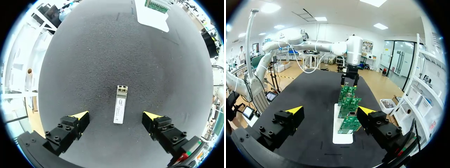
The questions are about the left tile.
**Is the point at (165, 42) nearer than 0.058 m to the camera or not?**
No

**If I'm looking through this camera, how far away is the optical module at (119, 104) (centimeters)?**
10.0 cm.

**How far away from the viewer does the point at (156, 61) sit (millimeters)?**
Depth: 108 mm.

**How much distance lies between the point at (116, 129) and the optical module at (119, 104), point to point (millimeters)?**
Estimated: 47 mm.

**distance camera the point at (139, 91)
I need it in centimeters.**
Approximately 10.7 cm.

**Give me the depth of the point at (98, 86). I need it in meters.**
It's roughly 0.109 m from the lens.

